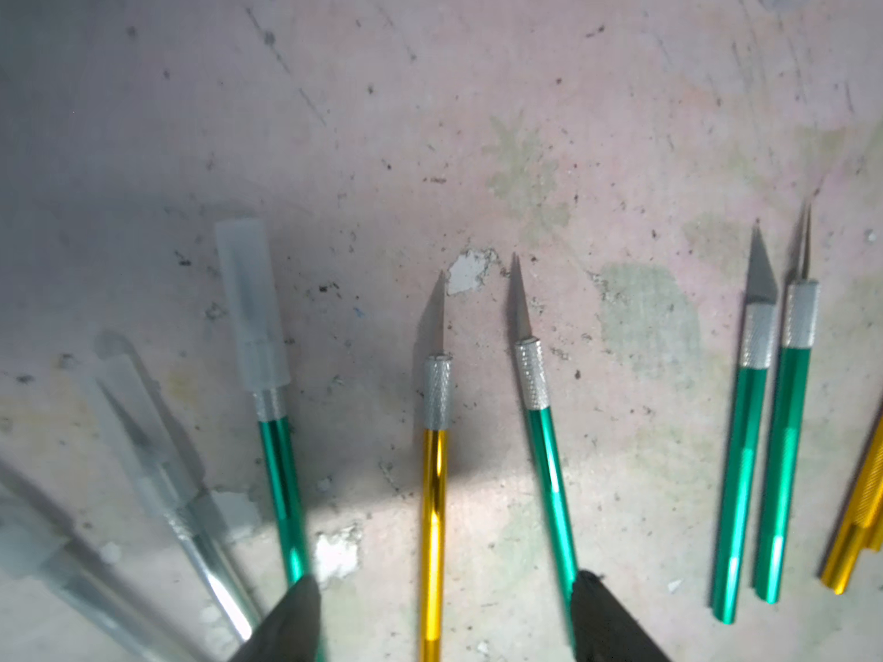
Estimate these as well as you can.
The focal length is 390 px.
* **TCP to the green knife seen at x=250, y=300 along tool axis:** 3.0cm
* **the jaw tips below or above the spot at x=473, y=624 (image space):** above
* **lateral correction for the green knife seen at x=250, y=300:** left
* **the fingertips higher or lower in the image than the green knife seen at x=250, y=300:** lower
